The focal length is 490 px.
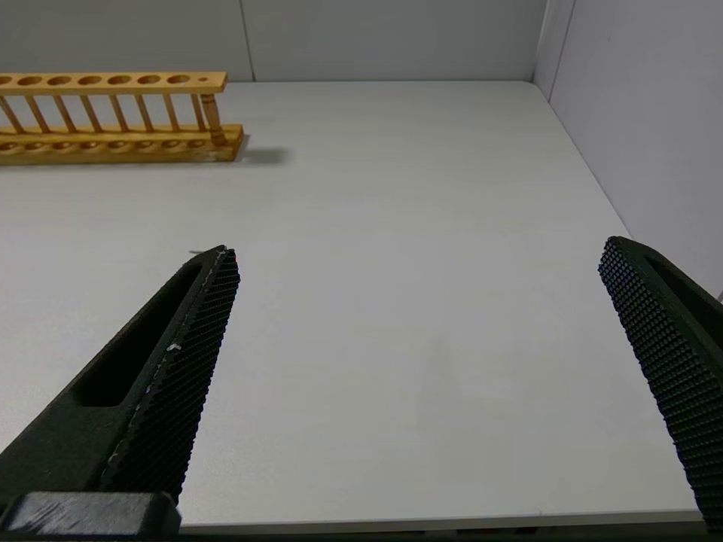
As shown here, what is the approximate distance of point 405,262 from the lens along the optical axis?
1.406 ft

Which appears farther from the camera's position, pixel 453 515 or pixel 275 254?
pixel 275 254

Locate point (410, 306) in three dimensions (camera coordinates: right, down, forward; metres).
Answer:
(0.038, 0.027, 0.383)

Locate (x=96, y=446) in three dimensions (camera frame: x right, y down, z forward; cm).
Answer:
(-3.4, 2.3, 6.4)

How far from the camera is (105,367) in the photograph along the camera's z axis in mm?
80

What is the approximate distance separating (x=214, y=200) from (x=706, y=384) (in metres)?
0.474

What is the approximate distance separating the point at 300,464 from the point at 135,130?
0.458m

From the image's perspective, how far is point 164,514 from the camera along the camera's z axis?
0.057m

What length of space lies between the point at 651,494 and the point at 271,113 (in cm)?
61.1

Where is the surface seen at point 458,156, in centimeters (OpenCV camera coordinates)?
(11.8, -13.8, 59.2)

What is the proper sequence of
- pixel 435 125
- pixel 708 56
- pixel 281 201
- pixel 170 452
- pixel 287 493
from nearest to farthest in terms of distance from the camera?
pixel 170 452, pixel 287 493, pixel 708 56, pixel 281 201, pixel 435 125

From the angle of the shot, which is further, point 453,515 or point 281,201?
point 281,201

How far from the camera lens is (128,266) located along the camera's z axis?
15.61 inches

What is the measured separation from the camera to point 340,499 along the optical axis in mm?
247

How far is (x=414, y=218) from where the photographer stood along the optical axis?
1.590 feet

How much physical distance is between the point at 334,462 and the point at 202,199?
1.068 ft

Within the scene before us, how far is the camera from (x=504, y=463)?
0.276 metres

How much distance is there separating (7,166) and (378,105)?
0.453 meters

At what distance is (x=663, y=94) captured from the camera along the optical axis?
436mm

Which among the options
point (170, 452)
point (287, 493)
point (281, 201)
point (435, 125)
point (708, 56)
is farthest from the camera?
point (435, 125)

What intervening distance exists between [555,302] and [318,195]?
0.258 meters

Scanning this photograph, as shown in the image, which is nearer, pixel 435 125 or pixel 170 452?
pixel 170 452

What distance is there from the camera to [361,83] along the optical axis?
0.774 metres
